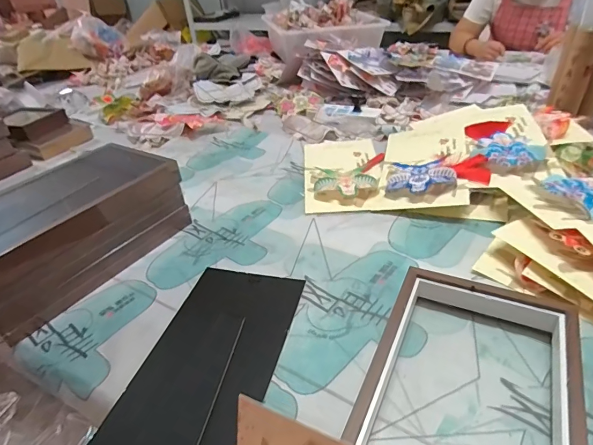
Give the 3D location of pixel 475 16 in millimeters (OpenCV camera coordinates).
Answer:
(792, -911, 1732)

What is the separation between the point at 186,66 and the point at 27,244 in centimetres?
125.5

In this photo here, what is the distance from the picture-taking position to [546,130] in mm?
865

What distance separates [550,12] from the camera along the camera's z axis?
1576 mm

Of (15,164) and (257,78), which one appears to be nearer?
(15,164)

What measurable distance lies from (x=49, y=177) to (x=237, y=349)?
1.526 ft

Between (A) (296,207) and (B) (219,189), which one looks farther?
(B) (219,189)

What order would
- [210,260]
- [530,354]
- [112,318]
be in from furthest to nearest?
[210,260], [112,318], [530,354]

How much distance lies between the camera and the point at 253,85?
4.771 feet

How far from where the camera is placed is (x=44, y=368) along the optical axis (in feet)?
1.75

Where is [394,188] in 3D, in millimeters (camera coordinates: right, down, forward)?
(198, -69, 788)

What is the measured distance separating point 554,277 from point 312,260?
1.153 feet

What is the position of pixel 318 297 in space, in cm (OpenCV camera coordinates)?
(3.2, 11.2, 58.3)

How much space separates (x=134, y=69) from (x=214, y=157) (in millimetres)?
1258

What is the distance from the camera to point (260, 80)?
1492mm

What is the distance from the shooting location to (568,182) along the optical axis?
0.65m

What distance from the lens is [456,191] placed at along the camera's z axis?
725 mm

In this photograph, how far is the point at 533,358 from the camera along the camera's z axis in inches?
18.46

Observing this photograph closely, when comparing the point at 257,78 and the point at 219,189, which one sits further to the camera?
the point at 257,78

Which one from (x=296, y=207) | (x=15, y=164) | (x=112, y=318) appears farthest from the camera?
(x=15, y=164)

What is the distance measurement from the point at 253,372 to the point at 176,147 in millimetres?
800

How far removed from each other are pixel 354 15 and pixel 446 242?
1567mm

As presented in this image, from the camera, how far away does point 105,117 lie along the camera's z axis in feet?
4.39
